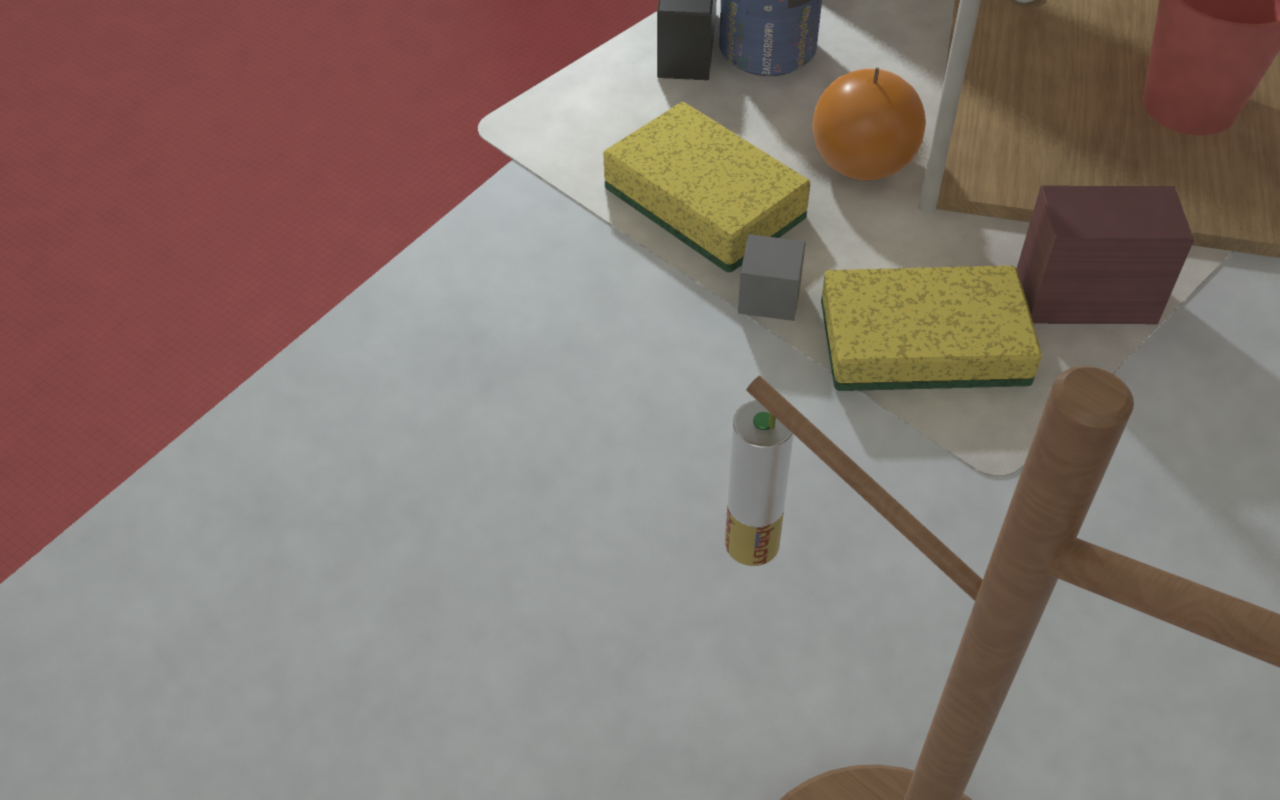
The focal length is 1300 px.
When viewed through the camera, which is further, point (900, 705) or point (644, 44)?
point (644, 44)

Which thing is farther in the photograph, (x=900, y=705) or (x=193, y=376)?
(x=193, y=376)

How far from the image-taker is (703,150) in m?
0.818

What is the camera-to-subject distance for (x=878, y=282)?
75.0 cm

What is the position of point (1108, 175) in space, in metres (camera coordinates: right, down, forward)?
(0.298, -0.143, 0.829)

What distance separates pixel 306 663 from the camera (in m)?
0.630

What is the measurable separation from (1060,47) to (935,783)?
647 mm

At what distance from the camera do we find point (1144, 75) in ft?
2.933

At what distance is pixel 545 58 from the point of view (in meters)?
2.390

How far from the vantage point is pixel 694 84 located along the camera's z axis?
2.989 feet

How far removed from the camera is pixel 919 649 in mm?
630

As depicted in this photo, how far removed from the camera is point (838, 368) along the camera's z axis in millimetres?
718

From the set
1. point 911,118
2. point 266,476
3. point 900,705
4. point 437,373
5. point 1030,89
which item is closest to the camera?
point 900,705

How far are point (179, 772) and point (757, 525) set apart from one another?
0.335 metres

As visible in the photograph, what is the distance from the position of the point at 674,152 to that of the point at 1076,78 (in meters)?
0.295

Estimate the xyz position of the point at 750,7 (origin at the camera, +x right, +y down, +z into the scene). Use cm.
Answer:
(7.4, -26.2, 87.1)

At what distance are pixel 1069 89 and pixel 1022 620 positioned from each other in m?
0.636
